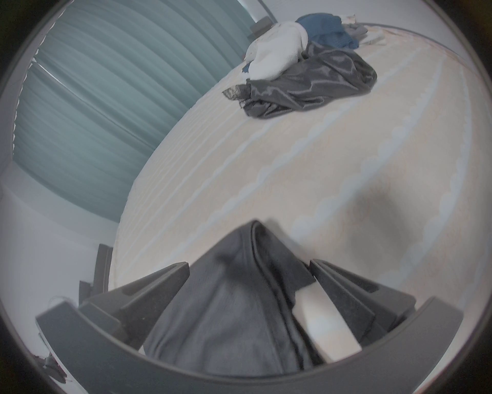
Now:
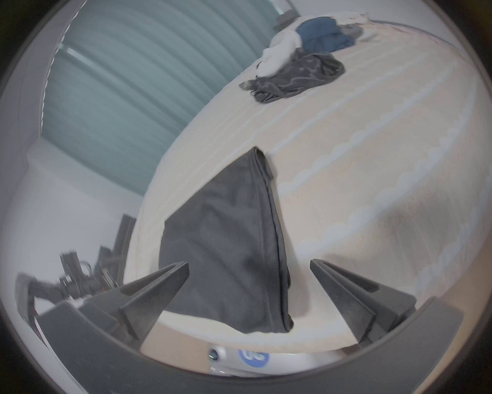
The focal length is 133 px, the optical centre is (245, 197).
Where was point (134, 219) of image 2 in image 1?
[111, 248]
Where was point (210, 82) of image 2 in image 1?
[183, 98]
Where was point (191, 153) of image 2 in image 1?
[163, 187]
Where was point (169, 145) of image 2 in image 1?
[142, 167]
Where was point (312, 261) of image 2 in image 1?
on the gripper
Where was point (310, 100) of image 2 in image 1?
[350, 119]
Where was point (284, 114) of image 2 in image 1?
[312, 141]
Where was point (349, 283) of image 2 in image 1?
on the gripper
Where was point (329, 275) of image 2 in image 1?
on the gripper
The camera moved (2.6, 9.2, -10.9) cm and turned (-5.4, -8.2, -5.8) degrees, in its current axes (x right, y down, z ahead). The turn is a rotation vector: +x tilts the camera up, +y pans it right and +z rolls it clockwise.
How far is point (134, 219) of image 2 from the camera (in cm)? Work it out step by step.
Same point in image 1: (111, 248)
Lens distortion: too large to triangulate
Depth ≈ 189.2 cm
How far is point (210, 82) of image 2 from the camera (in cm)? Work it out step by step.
Same point in image 1: (183, 98)
Lens distortion: too large to triangulate
Depth ≈ 111.9 cm
